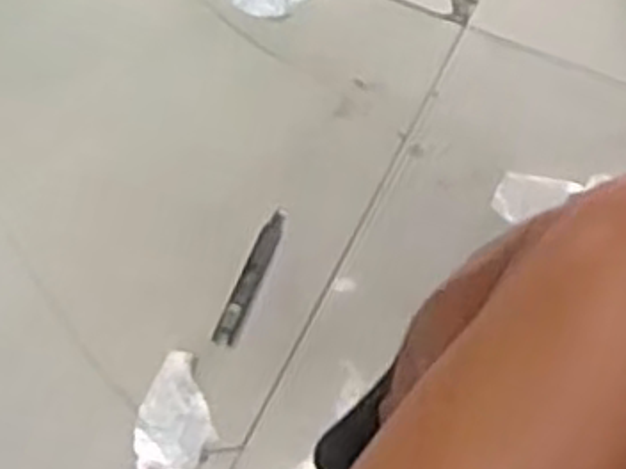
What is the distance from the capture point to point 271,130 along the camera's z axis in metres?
1.147

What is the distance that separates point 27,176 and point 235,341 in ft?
0.902

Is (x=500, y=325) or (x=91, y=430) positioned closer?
(x=500, y=325)

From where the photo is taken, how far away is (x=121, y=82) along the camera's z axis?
1188 millimetres

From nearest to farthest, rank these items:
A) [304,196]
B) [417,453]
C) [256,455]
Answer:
1. [417,453]
2. [256,455]
3. [304,196]

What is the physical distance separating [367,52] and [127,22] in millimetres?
251

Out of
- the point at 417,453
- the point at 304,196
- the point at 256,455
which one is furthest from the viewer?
the point at 304,196

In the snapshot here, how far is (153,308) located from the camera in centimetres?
107.0

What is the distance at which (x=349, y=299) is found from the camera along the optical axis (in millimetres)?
1054

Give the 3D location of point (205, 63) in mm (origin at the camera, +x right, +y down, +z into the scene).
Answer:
(-107, -173, 1184)

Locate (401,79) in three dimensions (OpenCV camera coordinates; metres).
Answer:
(0.089, -0.156, 1.155)

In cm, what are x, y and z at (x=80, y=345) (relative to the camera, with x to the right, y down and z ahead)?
(-20.9, 10.2, 108.2)

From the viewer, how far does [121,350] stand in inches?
41.77

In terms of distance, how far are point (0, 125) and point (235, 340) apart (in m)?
0.343

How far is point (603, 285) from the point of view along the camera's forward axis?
0.490 metres

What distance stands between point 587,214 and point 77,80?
2.570 feet

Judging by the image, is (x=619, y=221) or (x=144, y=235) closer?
(x=619, y=221)

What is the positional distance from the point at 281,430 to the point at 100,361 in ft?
0.592

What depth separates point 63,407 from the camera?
3.470 ft

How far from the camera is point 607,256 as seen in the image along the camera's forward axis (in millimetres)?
498

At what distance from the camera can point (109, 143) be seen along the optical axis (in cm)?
115.9

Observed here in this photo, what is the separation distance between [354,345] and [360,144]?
20.8 cm
